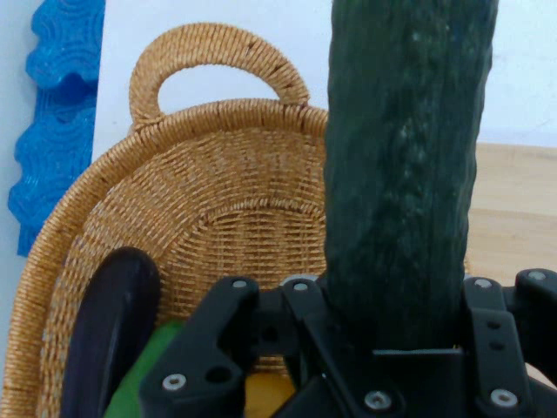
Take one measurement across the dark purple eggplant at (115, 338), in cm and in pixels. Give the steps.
Physical span ≈ 4.5 cm
Edge pixels: (74, 325), (143, 348)
Span in the image = √((143 − 74)² + (348 − 325)²) = 73 px
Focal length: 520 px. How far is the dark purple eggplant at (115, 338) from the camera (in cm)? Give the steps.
Distance from the camera = focal length × physical span / span in the image = 520 × 4.5 / 73 = 32.1 cm
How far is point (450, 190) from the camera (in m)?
0.122
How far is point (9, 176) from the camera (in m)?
0.528
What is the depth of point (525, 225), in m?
0.322
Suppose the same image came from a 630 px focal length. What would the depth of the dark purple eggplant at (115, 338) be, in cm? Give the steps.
Distance from the camera = focal length × physical span / span in the image = 630 × 4.5 / 73 = 38.8 cm
